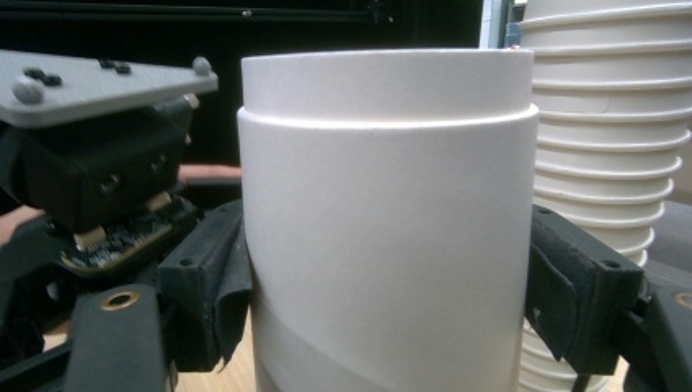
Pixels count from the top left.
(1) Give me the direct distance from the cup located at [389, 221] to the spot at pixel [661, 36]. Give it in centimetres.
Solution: 17
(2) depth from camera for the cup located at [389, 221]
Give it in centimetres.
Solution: 6
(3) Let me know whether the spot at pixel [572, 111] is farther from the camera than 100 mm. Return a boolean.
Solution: true
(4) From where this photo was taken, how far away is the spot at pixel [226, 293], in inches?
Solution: 3
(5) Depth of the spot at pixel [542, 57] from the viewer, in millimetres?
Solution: 177
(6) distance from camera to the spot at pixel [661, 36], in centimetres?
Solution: 15
